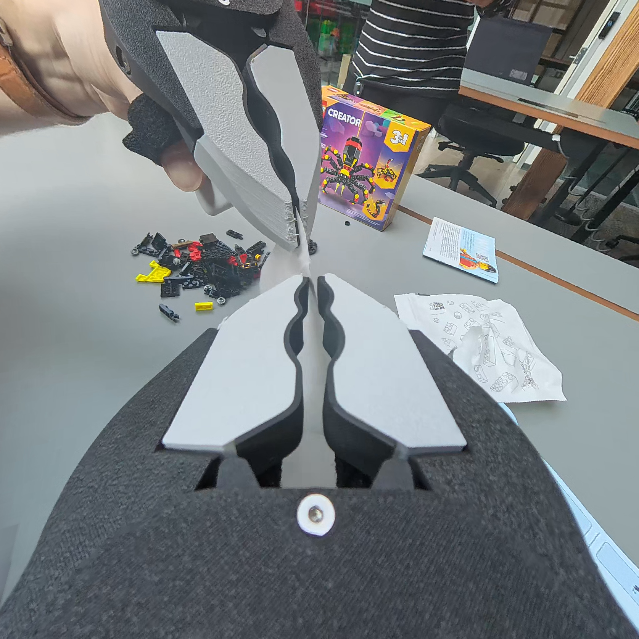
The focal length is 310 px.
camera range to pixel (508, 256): 0.475 m
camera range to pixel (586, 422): 0.295 m
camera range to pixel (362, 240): 0.430 m
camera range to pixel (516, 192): 2.199 m
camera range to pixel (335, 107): 0.387 m
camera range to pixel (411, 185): 0.589 m
